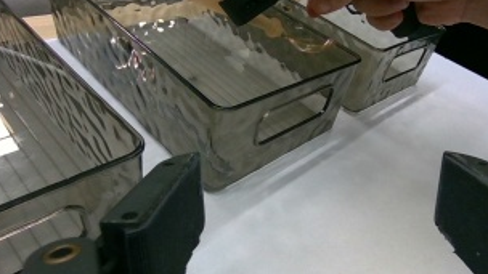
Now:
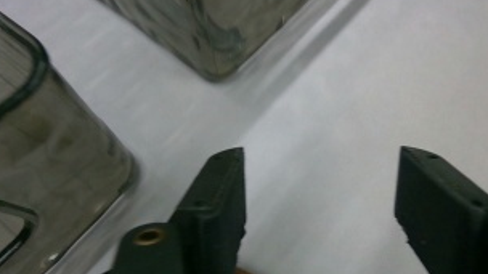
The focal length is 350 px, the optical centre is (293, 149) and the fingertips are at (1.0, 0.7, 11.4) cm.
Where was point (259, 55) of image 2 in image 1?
[241, 181]
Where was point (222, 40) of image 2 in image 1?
[221, 167]
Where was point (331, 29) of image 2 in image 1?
[291, 175]
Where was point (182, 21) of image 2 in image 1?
[200, 151]
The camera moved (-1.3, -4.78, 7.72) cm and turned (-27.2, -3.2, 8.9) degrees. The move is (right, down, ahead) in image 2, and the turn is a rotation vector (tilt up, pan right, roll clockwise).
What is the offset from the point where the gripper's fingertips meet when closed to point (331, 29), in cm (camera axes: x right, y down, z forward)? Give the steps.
Same point in image 1: (291, 175)
Lens distortion: small
Corrected for the turn = (291, 175) rotated by (27.2, 3.2, -8.9) degrees = (302, 0)
Parallax in x = 302 − 331 = -29 px
Pixels from centre = 302 − 293 = 9 px
Depth = (focal length × move right − pixels from centre × move ahead) / parallax = (350 × (-1.3) − 9 × 7.72) / (-29) = (-455 − 69.48) / (-29) = -524.48 / (-29) = 18.1 cm
Right of the camera = (x − centre x) × depth / focal length = (331 − 293) × 18.1 / 350 = 2.0 cm
Down from the camera = (y − centre y) × depth / focal length = (29 − 149) × 18.1 / 350 = -6.2 cm
Offset = (right, down, depth) − fingertips = (2.0, -6.2, 18.1) − (1.0, 0.7, 11.4) = (1.0, -6.9, 6.7) cm
Between the fingers? no
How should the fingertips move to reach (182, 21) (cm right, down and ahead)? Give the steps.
Same point in image 1: (200, 151)
Lens distortion: small
Corrected for the turn = (200, 151) rotated by (27.2, 3.2, -8.9) degrees = (200, -11)
Parallax in y = -11 − 21 = -32 px
Pixels from centre = -11 − 149 = -160 px
Depth = (focal length × move down − pixels from centre × move ahead) / parallax = (350 × (-4.78) − (-160) × 7.72) / (-32) = (-1673 − (-1235.2)) / (-32) = -437.8 / (-32) = 13.7 cm
Right of the camera = (x − centre x) × depth / focal length = (182 − 293) × 13.7 / 350 = -4.3 cm
Down from the camera = (y − centre y) × depth / focal length = (21 − 149) × 13.7 / 350 = -5.0 cm
Offset = (right, down, depth) − fingertips = (-4.3, -5.0, 13.7) − (1.0, 0.7, 11.4) = (-5.3, -5.7, 2.3) cm
Between the fingers? no
